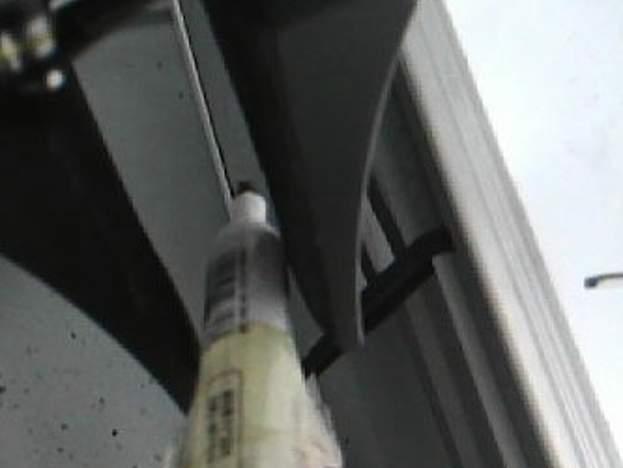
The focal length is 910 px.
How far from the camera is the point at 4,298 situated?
110.2 cm

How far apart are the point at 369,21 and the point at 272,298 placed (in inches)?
2.02

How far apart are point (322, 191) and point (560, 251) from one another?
0.610ft

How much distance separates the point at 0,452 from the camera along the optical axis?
3.362ft

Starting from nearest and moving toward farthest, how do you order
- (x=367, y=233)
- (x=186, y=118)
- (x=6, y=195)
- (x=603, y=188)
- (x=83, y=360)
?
(x=6, y=195), (x=603, y=188), (x=367, y=233), (x=83, y=360), (x=186, y=118)

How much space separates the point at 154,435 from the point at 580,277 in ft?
2.80

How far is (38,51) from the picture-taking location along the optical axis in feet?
0.36

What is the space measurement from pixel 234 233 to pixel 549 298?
165mm

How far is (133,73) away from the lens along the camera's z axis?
1.25 m

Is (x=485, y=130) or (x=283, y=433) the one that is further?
(x=485, y=130)

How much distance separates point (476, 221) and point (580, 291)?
4.1cm

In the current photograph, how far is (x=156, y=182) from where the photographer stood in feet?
3.92

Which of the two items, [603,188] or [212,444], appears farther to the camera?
[603,188]

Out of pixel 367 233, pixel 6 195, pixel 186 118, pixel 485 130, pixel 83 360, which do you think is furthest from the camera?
pixel 186 118

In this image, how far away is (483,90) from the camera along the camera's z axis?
1.058 ft

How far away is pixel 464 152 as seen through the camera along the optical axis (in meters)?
0.32

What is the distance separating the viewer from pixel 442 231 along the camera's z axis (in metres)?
0.44

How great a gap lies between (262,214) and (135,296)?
0.06 m

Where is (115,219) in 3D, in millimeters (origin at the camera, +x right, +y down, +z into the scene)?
(-27, -2, 125)

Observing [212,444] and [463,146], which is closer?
[212,444]

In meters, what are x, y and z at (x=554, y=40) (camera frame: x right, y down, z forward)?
(0.078, -0.062, 0.309)

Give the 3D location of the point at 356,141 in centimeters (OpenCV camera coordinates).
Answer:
(0.6, -1.3, 12.9)

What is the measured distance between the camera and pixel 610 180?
11.61 inches
